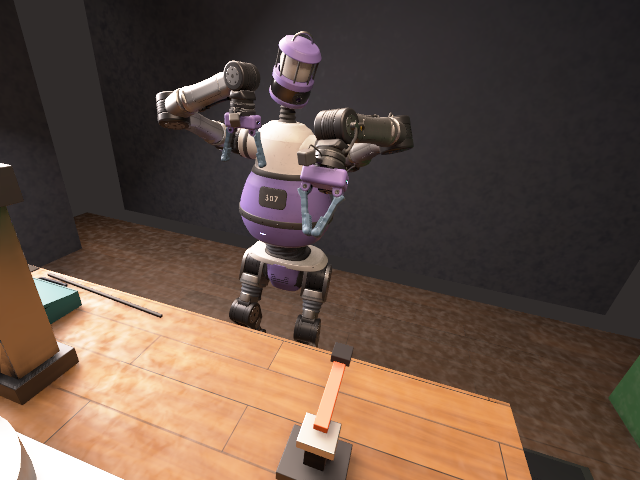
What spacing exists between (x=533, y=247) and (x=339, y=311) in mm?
1618

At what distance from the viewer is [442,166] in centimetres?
239.8

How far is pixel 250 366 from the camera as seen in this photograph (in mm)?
827

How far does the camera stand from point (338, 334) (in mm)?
2029

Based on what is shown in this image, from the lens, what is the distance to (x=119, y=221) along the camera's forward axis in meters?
3.222

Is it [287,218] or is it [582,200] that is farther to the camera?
[582,200]

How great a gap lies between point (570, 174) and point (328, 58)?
192.1 centimetres

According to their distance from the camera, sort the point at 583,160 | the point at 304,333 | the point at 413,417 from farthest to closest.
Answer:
the point at 583,160 → the point at 304,333 → the point at 413,417

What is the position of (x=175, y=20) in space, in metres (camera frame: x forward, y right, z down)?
(2.521, -1.170, -1.777)

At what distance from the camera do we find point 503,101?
2126mm

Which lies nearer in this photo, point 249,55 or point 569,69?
point 569,69

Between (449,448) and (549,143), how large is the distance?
2259 millimetres

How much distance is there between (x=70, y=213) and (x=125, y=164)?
0.919 metres

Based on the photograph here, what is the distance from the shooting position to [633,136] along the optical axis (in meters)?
2.007

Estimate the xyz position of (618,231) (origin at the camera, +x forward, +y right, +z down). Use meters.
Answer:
(2.243, 2.150, -0.061)

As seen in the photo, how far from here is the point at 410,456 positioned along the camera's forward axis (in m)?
0.657

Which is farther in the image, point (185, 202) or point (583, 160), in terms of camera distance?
point (185, 202)

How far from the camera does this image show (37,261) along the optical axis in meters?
2.364

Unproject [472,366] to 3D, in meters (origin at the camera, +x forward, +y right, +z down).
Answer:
(1.888, 0.925, 0.767)

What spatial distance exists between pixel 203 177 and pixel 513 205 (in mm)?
2720

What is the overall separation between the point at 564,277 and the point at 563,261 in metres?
0.145

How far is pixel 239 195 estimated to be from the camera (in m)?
3.012

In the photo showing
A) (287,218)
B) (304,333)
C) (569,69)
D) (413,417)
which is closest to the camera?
(413,417)
